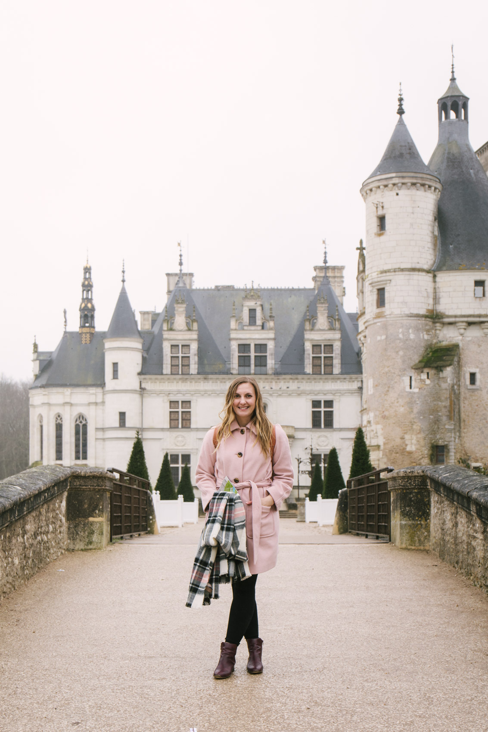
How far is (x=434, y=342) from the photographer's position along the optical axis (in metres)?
32.5

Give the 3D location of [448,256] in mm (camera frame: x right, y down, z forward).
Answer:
(8037, -4315, 33000)

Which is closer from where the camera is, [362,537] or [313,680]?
[313,680]

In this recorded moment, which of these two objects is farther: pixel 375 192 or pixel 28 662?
pixel 375 192

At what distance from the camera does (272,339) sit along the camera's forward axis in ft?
149

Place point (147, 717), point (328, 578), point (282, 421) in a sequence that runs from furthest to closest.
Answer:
point (282, 421)
point (328, 578)
point (147, 717)

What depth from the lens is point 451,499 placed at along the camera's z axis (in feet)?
28.5

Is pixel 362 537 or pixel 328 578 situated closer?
pixel 328 578

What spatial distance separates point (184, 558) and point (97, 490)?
1.36m

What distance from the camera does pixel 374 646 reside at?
5.45 meters

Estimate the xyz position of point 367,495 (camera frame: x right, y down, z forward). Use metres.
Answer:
(2.20, 2.32, 14.98)

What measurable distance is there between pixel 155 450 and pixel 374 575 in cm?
3635

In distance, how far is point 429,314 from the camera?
3250cm

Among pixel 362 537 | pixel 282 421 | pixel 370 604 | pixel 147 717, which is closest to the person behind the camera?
pixel 147 717

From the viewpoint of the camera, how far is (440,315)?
3259 centimetres

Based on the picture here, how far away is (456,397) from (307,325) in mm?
14580

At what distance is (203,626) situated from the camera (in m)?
6.11

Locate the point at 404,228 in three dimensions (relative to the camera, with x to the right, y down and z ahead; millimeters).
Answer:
(6200, -5325, 32438)

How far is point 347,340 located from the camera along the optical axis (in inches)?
1827

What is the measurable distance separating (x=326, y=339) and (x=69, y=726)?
138 feet

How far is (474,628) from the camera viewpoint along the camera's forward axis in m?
5.96

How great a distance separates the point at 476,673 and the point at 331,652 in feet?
3.03

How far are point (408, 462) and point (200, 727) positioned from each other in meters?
28.5
